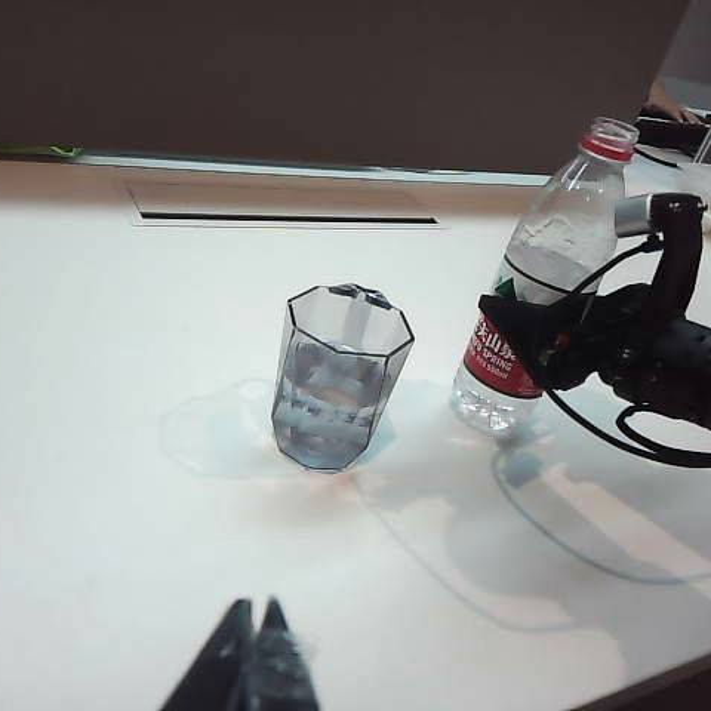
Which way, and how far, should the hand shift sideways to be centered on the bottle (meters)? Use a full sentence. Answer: The sideways correction needed to align the end effector with the bottle is 0.163 m to the right.
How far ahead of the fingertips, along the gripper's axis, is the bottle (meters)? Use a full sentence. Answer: In the gripper's forward direction, the gap from the tips to the bottle measures 0.356 m.
